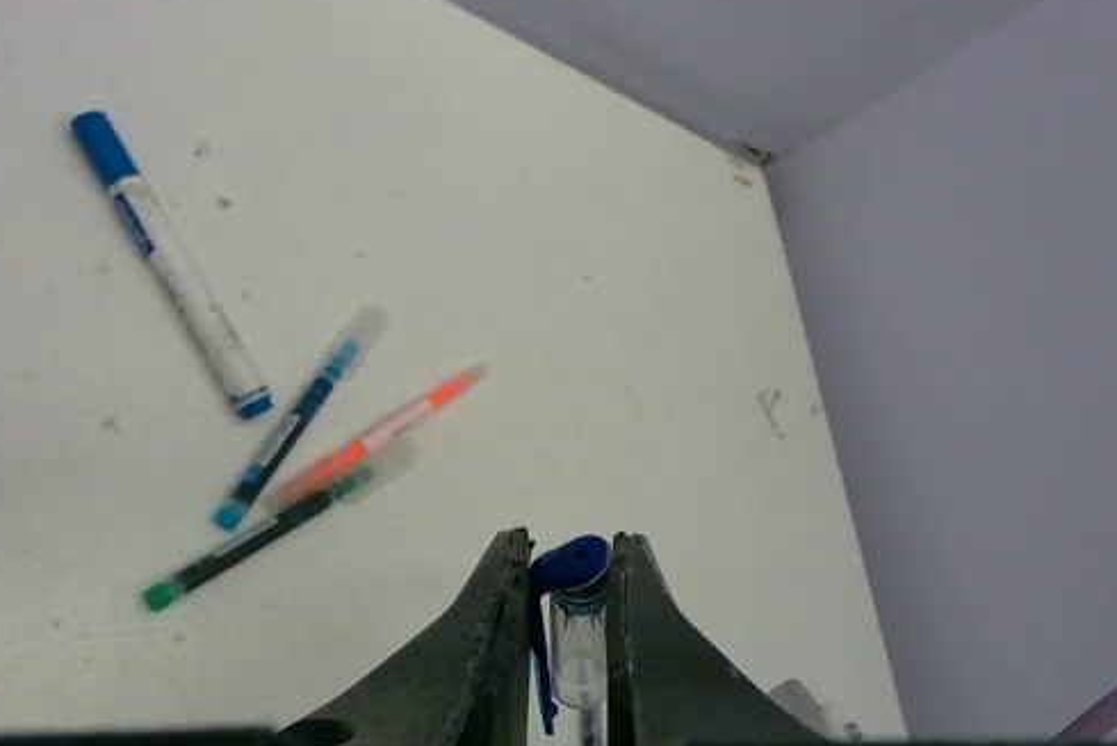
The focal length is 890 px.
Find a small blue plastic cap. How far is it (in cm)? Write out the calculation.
Location: (94, 131)
Opposite edges: (84, 115), (121, 178)
Apparent span = √((121 - 84)² + (178 - 115)²) = 73 px
Actual span ≈ 3.0 cm
Depth = focal length · actual span / apparent span = 890 · 3.0 / 73 = 36.6 cm
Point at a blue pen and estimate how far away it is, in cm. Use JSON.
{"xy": [363, 329], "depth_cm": 45.1}
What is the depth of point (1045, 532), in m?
0.71
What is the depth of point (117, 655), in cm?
32.0
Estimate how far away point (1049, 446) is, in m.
0.71
